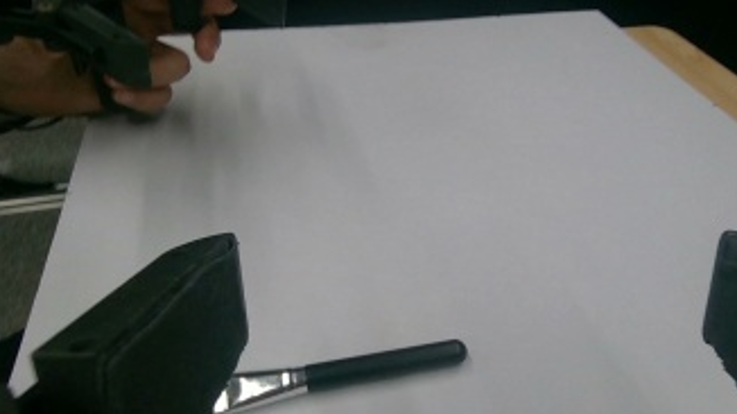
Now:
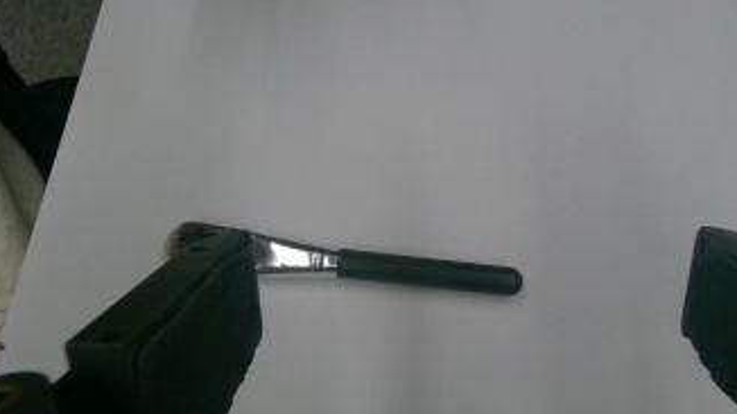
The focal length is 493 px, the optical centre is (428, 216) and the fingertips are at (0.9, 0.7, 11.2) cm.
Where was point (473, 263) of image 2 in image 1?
[421, 344]
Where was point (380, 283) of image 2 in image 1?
[348, 388]
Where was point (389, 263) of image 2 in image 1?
[349, 364]
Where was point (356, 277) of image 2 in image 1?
[323, 386]
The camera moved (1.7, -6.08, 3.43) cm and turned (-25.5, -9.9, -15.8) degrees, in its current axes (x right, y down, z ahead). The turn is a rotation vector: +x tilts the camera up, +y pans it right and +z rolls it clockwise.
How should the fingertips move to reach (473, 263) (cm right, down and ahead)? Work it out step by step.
In image 1: (421, 344)
Lens distortion: small
Corrected for the turn = (421, 344) rotated by (25.5, 9.9, 15.8) degrees = (503, 128)
Disparity in y = 128 - 263 = -135 px
Pixels from centre = 128 - 216 = -88 px
Depth = (focal length · move down - pixels from centre · move ahead) / disparity = (493 · (-6.08) - (-88) · 3.43) / (-135) = (-2997.44 - (-301.84)) / (-135) = -2695.6 / (-135) = 20.0 cm
Right of the camera = (x - centre x) · depth / focal length = (473 - 428) · 20.0 / 493 = 1.8 cm
Down from the camera = (y - centre y) · depth / focal length = (263 - 216) · 20.0 / 493 = 1.9 cm
Offset = (right, down, depth) - fingertips = (1.8, 1.9, 20.0) - (0.9, 0.7, 11.2) = (0.9, 1.2, 8.8) cm
Between the fingers? no
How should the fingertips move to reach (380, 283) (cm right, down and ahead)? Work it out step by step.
In image 1: (348, 388)
Lens distortion: small
Corrected for the turn = (348, 388) rotated by (25.5, 9.9, 15.8) degrees = (424, 148)
Disparity in y = 148 - 283 = -135 px
Pixels from centre = 148 - 216 = -68 px
Depth = (focal length · move down - pixels from centre · move ahead) / disparity = (493 · (-6.08) - (-68) · 3.43) / (-135) = (-2997.44 - (-233.24)) / (-135) = -2764.2 / (-135) = 20.5 cm
Right of the camera = (x - centre x) · depth / focal length = (380 - 428) · 20.5 / 493 = -2.0 cm
Down from the camera = (y - centre y) · depth / focal length = (283 - 216) · 20.5 / 493 = 2.8 cm
Offset = (right, down, depth) - fingertips = (-2.0, 2.8, 20.5) - (0.9, 0.7, 11.2) = (-2.9, 2.1, 9.3) cm
Between the fingers? no
